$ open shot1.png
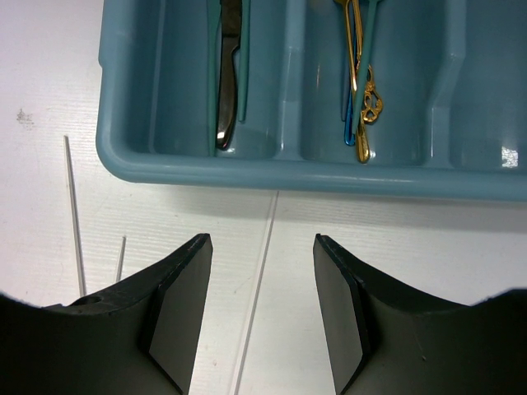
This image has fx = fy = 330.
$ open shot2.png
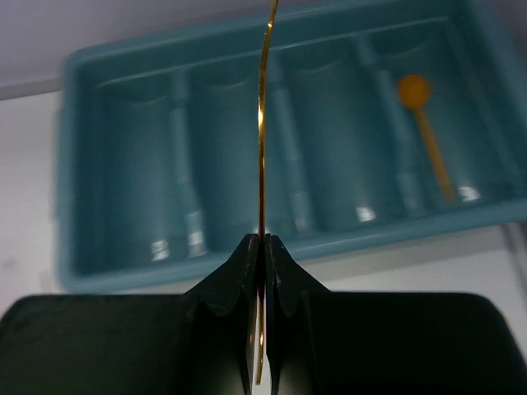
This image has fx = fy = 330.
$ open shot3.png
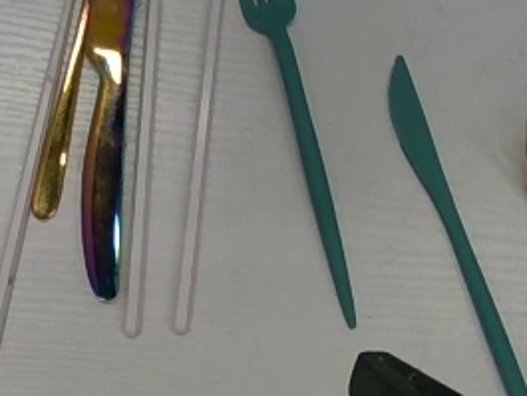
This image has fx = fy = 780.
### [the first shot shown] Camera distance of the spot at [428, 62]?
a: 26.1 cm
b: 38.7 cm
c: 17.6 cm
a

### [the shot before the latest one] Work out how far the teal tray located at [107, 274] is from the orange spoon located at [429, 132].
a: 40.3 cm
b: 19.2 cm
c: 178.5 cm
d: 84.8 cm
a

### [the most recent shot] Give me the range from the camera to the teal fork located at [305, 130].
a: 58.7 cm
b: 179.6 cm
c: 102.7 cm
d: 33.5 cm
d

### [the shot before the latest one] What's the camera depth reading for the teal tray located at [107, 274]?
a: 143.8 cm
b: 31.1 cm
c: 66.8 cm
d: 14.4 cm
b

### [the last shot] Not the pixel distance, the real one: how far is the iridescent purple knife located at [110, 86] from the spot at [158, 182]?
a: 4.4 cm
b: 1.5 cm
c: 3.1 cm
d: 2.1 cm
a

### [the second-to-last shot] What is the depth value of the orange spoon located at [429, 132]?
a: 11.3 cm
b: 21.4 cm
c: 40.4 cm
c

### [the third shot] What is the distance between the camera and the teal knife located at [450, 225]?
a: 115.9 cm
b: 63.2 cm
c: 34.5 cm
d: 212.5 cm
c

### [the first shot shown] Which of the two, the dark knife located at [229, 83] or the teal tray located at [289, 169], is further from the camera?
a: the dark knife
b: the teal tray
a

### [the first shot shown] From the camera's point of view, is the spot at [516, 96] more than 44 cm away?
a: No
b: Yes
a

